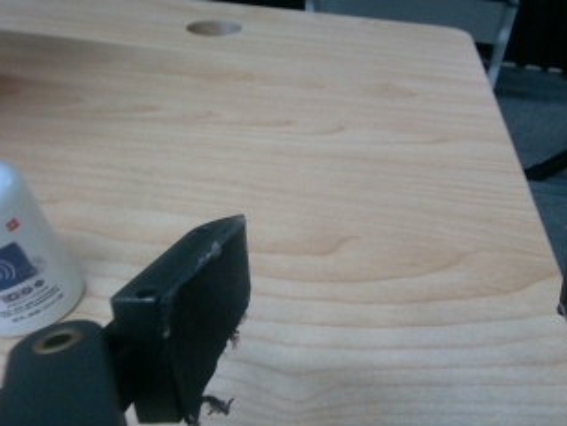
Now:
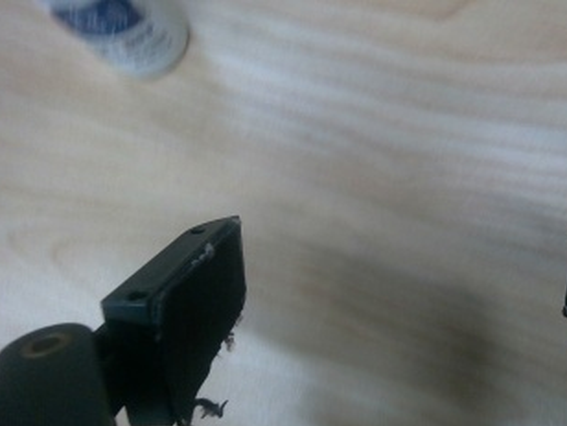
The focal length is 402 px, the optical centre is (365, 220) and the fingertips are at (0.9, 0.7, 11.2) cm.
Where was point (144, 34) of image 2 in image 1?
[32, 286]
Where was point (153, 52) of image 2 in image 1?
[39, 304]
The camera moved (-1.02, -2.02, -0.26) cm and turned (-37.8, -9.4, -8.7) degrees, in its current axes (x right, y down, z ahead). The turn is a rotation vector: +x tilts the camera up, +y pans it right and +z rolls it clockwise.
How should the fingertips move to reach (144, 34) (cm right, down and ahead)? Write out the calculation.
In image 1: (32, 286)
Lens distortion: small
Corrected for the turn = (32, 286) rotated by (37.8, 9.4, 8.7) degrees = (105, -41)
Shift in y = -41 - 34 = -75 px
Pixels from centre = -41 - 220 = -261 px
Depth = (focal length * move down - pixels from centre * move ahead) / shift = (402 * (-2.02) - (-261) * (-0.26)) / (-75) = (-812.04 - 67.86) / (-75) = -879.9 / (-75) = 11.7 cm
Right of the camera = (x - centre x) * depth / focal length = (144 - 365) * 11.7 / 402 = -6.4 cm
Down from the camera = (y - centre y) * depth / focal length = (34 - 220) * 11.7 / 402 = -5.4 cm
Offset = (right, down, depth) - fingertips = (-6.4, -5.4, 11.7) - (0.9, 0.7, 11.2) = (-7.3, -6.1, 0.5) cm
Between the fingers? no
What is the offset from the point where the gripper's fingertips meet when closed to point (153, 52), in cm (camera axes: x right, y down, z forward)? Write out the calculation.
In image 1: (39, 304)
Lens distortion: small
Corrected for the turn = (39, 304) rotated by (37.8, 9.4, 8.7) degrees = (117, -19)
Shift in y = -19 - 52 = -71 px
Pixels from centre = -19 - 220 = -239 px
Depth = (focal length * move down - pixels from centre * move ahead) / shift = (402 * (-2.02) - (-239) * (-0.26)) / (-71) = (-812.04 - 62.14) / (-71) = -874.18 / (-71) = 12.3 cm
Right of the camera = (x - centre x) * depth / focal length = (153 - 365) * 12.3 / 402 = -6.5 cm
Down from the camera = (y - centre y) * depth / focal length = (52 - 220) * 12.3 / 402 = -5.1 cm
Offset = (right, down, depth) - fingertips = (-6.5, -5.1, 12.3) - (0.9, 0.7, 11.2) = (-7.4, -5.8, 1.1) cm
Between the fingers? no
